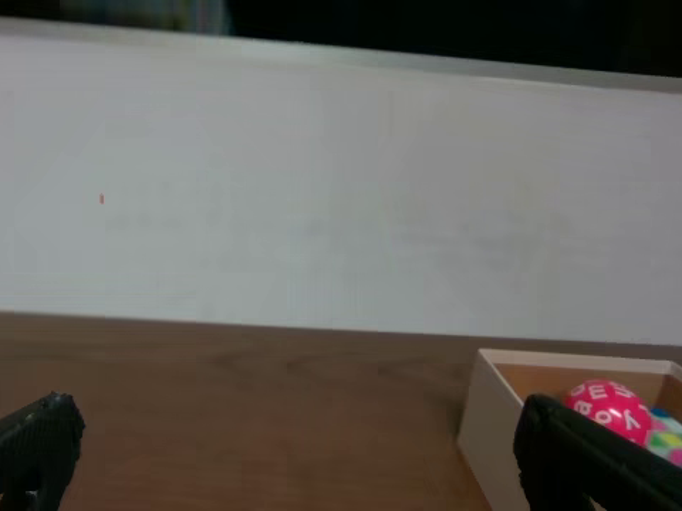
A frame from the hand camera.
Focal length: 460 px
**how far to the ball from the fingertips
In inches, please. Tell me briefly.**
Roughly 14.7 in.

